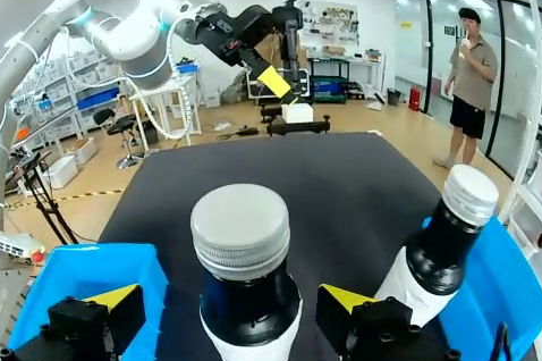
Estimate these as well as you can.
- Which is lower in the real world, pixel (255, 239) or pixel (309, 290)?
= pixel (309, 290)
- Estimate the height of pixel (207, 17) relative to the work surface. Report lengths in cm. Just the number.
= 31.3
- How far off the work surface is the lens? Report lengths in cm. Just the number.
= 25.3
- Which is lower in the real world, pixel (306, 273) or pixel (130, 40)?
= pixel (306, 273)
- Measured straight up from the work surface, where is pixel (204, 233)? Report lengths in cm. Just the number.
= 19.4
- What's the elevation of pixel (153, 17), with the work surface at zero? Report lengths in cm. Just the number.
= 34.3
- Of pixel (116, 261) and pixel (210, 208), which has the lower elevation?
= pixel (116, 261)
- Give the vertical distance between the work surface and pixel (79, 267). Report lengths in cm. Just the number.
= 3.8
